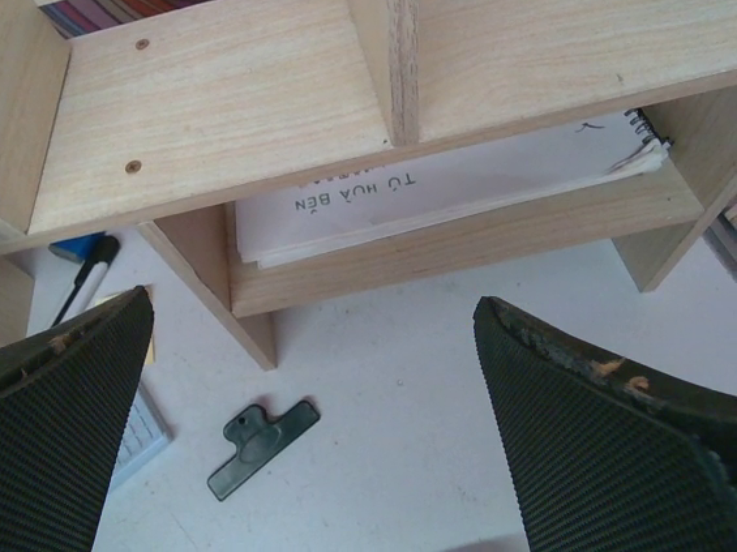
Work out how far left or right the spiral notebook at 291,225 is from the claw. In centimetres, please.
1.8 centimetres to the left.

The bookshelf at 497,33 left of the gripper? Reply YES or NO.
NO

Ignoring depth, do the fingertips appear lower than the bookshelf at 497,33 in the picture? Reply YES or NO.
YES.

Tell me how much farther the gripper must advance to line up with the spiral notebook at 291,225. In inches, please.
6.1 inches more.

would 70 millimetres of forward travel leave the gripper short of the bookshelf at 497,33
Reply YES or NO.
YES

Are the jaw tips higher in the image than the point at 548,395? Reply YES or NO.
YES.

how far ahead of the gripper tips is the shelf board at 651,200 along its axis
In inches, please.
6.1 inches from the fingertips.

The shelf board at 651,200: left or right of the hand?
Right, judging by the image.

